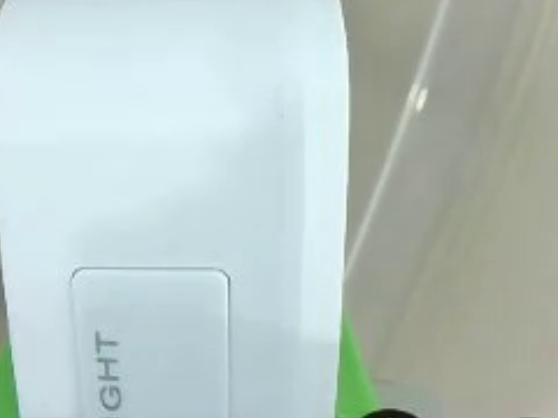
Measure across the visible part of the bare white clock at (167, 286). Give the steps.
Real span ≈ 4.1 cm
Edge pixels: (3, 286), (340, 286)
Apparent span = 340 - 3 = 337 px
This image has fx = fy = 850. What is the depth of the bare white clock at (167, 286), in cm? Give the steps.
Distance from the camera = focal length · real span / apparent span = 850 · 4.1 / 337 = 10.3 cm
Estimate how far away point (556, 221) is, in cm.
18.3
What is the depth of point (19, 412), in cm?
10.6
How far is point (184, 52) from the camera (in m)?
0.095
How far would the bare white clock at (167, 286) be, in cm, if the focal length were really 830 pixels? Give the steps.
Distance from the camera = focal length · real span / apparent span = 830 · 4.1 / 337 = 10.1 cm
